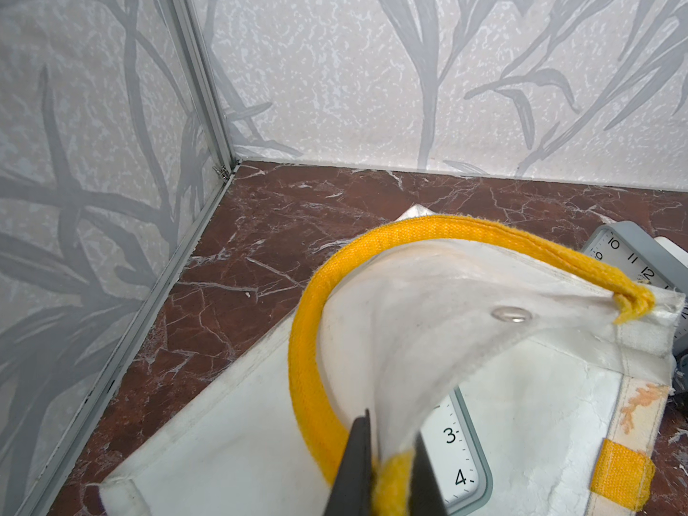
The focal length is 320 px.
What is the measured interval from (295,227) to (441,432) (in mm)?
344

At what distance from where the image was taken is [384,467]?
0.075 m

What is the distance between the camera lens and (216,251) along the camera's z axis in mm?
490

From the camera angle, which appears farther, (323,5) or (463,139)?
(463,139)

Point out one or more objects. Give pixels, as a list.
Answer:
- round metal snap (510, 313)
- yellow strap (307, 343)

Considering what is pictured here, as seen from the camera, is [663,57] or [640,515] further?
[663,57]

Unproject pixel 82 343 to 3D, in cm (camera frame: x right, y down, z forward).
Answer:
(-28.8, 8.9, 40.8)

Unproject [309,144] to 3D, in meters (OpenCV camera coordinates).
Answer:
(-0.063, -0.209, 0.642)

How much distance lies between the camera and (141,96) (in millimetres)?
469

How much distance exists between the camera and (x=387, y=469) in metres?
0.074

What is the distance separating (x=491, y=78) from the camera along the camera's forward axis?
51.5 centimetres

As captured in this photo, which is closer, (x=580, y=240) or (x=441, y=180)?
(x=580, y=240)

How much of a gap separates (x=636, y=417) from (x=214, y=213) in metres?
0.567

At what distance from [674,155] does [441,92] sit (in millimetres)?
489

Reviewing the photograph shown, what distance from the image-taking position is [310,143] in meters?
0.642

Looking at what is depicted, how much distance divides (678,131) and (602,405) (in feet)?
1.970

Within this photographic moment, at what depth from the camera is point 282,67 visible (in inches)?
21.76

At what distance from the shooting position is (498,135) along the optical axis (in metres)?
0.578
